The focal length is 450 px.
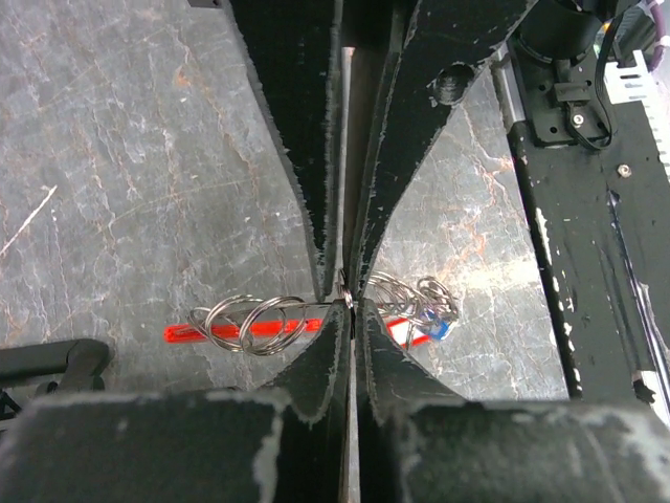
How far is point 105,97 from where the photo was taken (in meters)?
0.392

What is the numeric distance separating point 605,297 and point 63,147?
44.5 cm

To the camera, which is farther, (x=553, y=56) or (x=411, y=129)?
(x=553, y=56)

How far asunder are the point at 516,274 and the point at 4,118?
43.6 cm

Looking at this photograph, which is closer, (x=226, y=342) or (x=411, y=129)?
(x=411, y=129)

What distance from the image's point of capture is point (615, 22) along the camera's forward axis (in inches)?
13.68

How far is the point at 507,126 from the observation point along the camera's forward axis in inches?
14.76

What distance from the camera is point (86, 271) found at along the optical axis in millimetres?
352

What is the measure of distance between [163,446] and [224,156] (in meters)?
0.361

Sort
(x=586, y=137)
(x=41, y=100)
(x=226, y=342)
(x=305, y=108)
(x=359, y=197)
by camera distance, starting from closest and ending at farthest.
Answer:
(x=305, y=108)
(x=359, y=197)
(x=226, y=342)
(x=586, y=137)
(x=41, y=100)

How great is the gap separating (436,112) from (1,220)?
0.393 metres

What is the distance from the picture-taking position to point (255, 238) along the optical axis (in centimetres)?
35.2

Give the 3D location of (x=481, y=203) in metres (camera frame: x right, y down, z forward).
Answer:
(0.116, -0.038, 0.352)

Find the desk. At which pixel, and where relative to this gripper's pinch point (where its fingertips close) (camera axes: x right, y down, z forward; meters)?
(65, 157), offset (-0.225, -0.095, 0.230)

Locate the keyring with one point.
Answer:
[265, 325]

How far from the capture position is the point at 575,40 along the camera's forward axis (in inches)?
13.58

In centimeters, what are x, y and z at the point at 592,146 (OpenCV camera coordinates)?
(20.6, -8.4, 34.9)

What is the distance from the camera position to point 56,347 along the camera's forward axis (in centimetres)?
31.9

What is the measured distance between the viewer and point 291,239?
0.351 meters
